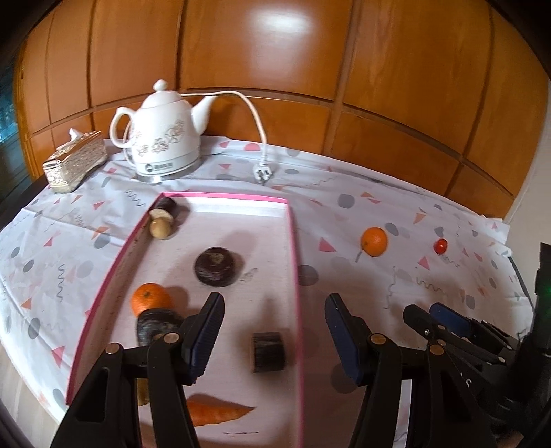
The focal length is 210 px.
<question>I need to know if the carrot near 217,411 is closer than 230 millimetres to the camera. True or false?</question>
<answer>True.</answer>
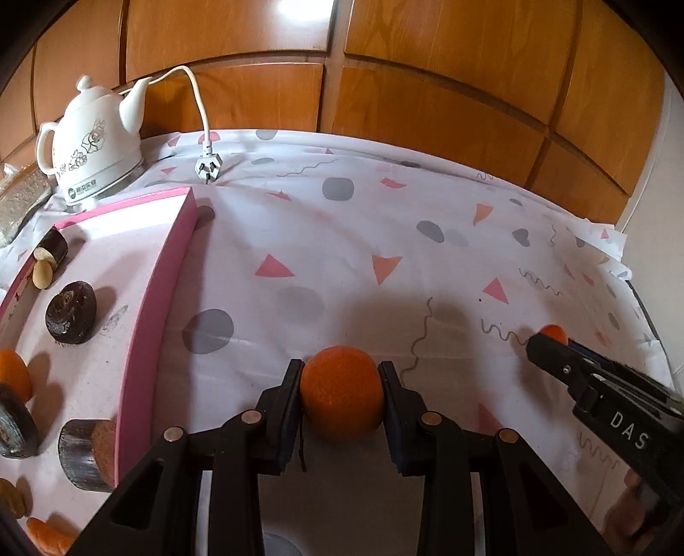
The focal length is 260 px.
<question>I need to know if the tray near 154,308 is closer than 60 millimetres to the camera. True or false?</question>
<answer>False.</answer>
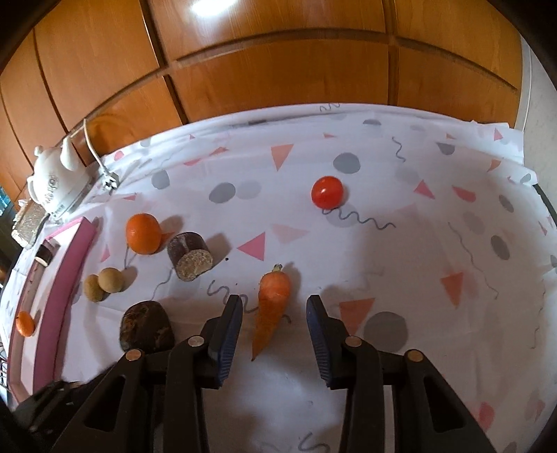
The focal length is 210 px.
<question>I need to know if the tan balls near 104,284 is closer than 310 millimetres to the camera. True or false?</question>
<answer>True.</answer>
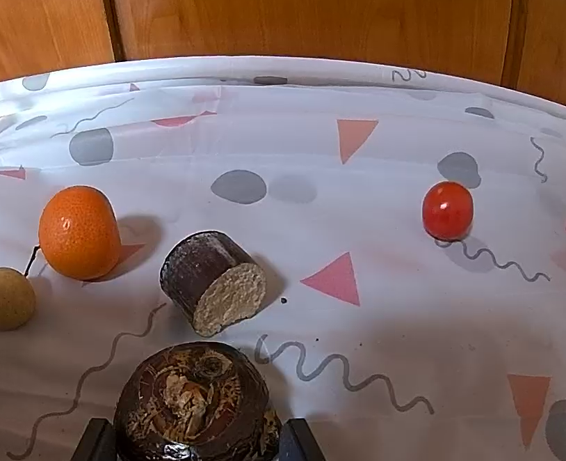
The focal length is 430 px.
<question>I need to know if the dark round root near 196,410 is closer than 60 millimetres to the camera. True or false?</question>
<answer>False.</answer>
